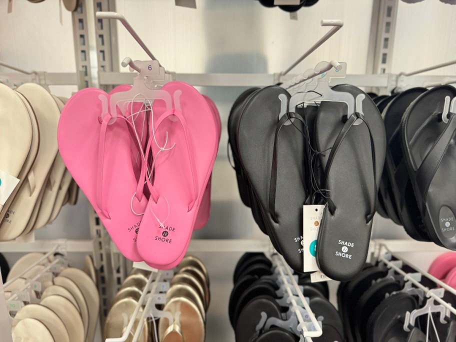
### How wide is the pink flip flop near (177, 174) where the fingers would close on it?
75 millimetres, roughly.

### How do the black flip flop near (348, 183) and the white paper tag with text near (311, 235) compare in size? Which is bigger?
The black flip flop is physically larger.

### Check the length of the pink flip flop near (177, 174).
I'd say 252 millimetres.

